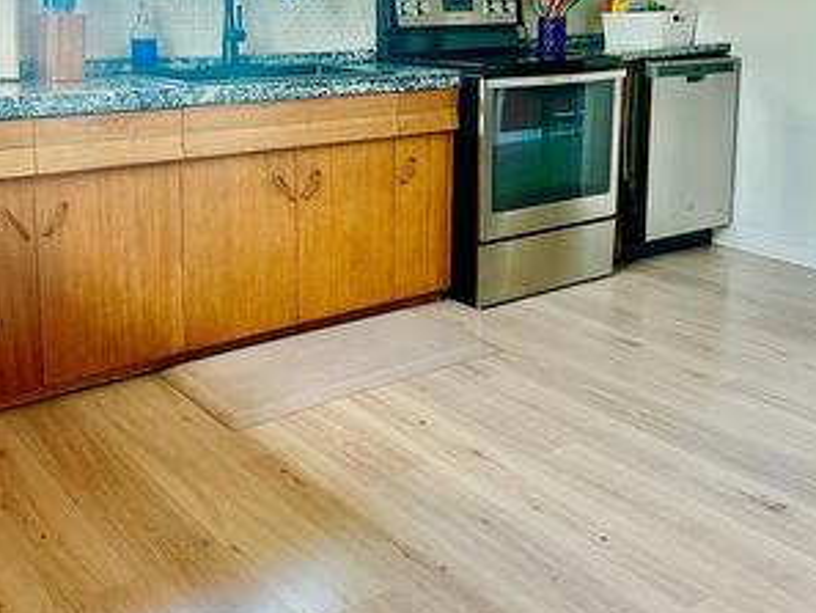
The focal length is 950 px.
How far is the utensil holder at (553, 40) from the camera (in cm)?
406.2
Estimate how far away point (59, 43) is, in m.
2.855
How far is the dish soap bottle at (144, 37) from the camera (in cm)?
321.9
